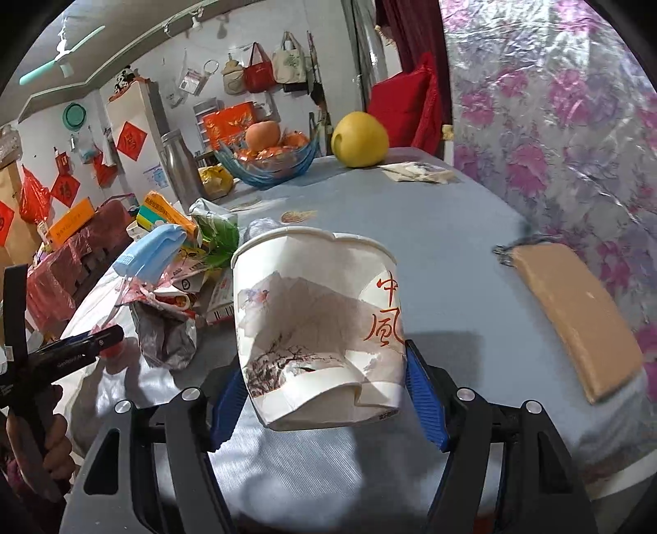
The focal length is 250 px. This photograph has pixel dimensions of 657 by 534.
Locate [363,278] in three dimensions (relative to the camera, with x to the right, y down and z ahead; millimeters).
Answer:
(16, -1, 120)

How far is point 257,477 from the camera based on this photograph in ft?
0.36

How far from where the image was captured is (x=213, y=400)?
0.07m

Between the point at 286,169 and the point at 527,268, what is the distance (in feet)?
1.57

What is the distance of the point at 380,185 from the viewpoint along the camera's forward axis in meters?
0.42

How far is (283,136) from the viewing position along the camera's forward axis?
1.651 feet

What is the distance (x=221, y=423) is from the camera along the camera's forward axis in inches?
2.65

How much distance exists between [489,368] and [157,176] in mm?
2795

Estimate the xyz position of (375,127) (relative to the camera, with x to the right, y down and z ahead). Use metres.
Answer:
(0.098, -0.331, 0.470)

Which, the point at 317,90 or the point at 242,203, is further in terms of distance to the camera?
the point at 317,90

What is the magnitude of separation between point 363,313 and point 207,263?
0.18 metres

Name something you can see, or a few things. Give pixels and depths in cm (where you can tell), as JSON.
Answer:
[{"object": "grey-blue tablecloth", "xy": [452, 247], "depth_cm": 24.8}, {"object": "yellow pomelo", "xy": [359, 140], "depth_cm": 47.2}, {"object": "glass fruit dish", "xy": [271, 164]}]

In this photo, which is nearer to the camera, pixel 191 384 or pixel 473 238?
pixel 191 384

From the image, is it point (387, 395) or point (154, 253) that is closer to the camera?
point (387, 395)

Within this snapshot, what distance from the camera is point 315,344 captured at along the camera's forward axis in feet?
0.34

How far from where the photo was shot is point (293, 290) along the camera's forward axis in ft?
0.34

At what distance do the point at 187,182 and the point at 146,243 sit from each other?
41.4 centimetres

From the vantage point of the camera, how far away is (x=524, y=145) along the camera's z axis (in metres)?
0.33
